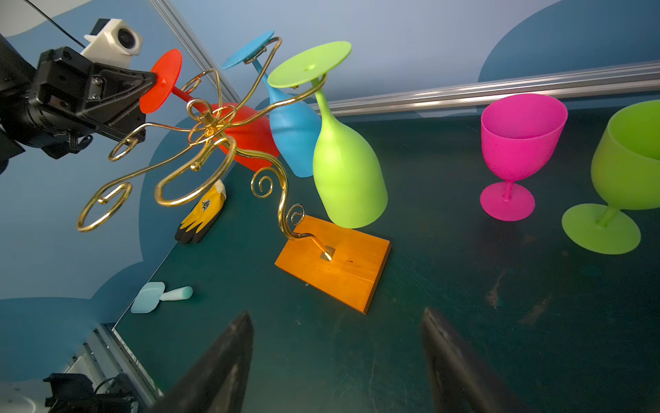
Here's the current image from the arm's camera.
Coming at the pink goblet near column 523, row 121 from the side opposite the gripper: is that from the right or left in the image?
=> Right.
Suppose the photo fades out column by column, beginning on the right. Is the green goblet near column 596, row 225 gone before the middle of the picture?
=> Yes.
